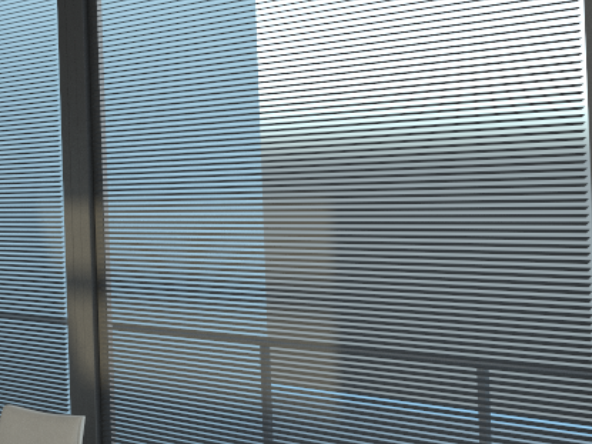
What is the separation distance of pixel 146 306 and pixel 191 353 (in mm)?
250

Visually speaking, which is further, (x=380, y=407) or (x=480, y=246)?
(x=380, y=407)

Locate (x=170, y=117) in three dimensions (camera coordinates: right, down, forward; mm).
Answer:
(-413, -344, 4153)

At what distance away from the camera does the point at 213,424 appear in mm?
4054

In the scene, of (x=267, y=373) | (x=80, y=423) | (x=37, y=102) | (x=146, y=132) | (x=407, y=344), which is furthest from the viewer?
(x=37, y=102)

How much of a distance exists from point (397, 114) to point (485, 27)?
13.9 inches

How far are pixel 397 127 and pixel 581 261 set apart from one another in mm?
639

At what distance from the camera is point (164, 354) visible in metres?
4.20

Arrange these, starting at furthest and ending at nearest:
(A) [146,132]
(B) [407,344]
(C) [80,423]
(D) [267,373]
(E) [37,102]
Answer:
(E) [37,102]
(A) [146,132]
(D) [267,373]
(B) [407,344]
(C) [80,423]

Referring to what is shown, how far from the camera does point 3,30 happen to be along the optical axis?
15.6 ft

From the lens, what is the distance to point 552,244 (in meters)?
3.21

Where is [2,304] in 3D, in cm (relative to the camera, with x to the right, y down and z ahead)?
(-114, 32, 483)

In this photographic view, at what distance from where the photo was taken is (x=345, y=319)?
12.0 ft

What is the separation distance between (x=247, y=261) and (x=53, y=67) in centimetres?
117

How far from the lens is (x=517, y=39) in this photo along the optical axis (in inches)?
127

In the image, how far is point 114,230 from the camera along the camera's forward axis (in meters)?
4.37

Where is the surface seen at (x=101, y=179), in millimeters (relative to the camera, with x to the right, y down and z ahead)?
(-676, -149, 4376)

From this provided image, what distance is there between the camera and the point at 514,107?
10.8ft

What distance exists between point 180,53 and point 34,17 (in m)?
0.79

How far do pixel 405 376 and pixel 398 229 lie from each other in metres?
0.41

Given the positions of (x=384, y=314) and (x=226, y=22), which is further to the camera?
(x=226, y=22)

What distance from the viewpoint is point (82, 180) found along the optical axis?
4.44m

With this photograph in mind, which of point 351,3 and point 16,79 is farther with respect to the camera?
point 16,79
